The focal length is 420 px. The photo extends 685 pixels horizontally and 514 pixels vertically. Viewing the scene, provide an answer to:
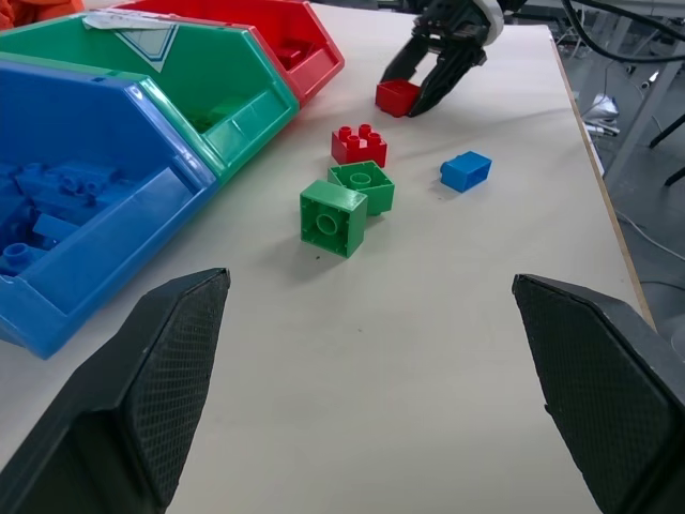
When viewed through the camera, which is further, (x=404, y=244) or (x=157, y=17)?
(x=157, y=17)

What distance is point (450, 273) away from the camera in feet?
0.729

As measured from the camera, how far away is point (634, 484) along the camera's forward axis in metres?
0.062

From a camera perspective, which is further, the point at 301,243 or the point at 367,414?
the point at 301,243

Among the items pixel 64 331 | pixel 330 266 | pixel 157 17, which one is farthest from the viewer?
pixel 157 17

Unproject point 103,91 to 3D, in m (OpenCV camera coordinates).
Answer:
(-0.115, -0.081, 0.202)

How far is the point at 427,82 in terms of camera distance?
0.362 m

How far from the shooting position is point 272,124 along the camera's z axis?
0.282 metres

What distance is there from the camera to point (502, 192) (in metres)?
0.285

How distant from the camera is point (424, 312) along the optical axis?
7.93 inches

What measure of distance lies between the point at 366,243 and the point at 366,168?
0.177 ft

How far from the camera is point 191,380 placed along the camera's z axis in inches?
2.99

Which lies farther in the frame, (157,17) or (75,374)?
(157,17)

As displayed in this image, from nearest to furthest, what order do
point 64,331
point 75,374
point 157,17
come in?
point 75,374 → point 64,331 → point 157,17

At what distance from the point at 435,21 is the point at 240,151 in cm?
21.6

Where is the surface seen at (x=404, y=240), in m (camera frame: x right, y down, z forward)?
(0.036, -0.010, 0.243)

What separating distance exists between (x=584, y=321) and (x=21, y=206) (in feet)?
0.885

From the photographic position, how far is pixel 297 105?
1.019 ft

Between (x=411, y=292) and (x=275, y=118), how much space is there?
159 mm

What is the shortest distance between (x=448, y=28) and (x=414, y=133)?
8.9 cm

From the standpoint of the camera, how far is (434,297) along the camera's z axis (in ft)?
0.686

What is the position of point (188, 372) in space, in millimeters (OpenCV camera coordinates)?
(-27, 20, 75)

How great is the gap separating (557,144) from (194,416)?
0.356 m
